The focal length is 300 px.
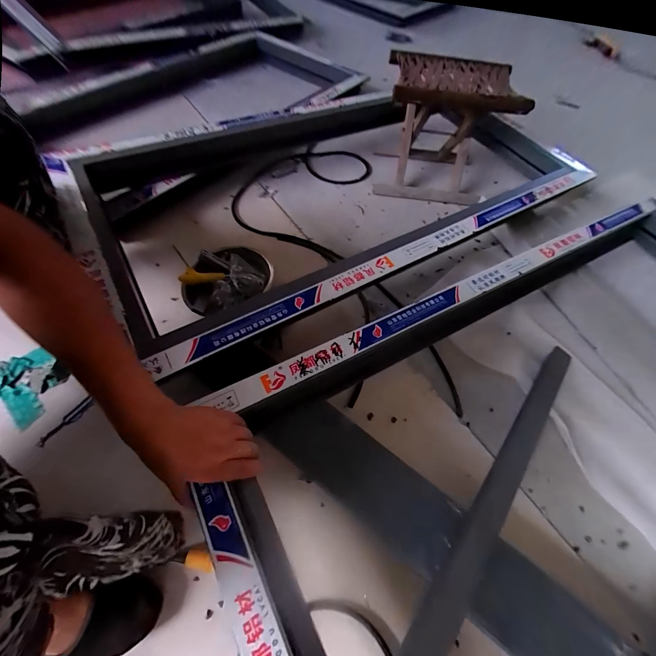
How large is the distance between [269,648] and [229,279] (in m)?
0.53

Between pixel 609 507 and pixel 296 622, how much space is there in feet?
1.79

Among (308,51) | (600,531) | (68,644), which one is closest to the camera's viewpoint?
(68,644)

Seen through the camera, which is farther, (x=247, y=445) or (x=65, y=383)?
(x=65, y=383)

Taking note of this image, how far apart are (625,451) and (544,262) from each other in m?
0.37

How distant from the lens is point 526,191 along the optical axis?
0.69 meters

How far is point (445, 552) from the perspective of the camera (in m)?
0.39

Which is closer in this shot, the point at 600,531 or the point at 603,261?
the point at 600,531

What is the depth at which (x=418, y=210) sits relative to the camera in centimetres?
89.6

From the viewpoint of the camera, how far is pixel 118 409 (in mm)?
305

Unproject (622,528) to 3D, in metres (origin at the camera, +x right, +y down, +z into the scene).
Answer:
(0.482, 0.329, 0.488)

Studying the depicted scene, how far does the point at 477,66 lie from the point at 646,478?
3.178 ft

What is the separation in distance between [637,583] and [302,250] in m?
0.85

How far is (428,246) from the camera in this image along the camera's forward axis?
1.924 feet

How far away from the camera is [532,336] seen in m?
0.64

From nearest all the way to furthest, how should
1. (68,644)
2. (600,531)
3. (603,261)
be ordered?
(68,644), (600,531), (603,261)

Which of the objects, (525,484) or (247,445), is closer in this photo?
(247,445)

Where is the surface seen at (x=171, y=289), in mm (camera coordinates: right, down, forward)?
(-340, -83, 649)

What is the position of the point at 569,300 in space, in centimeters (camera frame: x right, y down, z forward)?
(55.9, -6.3, 69.0)

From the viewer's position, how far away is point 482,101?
2.236ft

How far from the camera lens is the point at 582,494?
509mm

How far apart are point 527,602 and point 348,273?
20.12 inches

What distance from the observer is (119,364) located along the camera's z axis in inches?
12.19
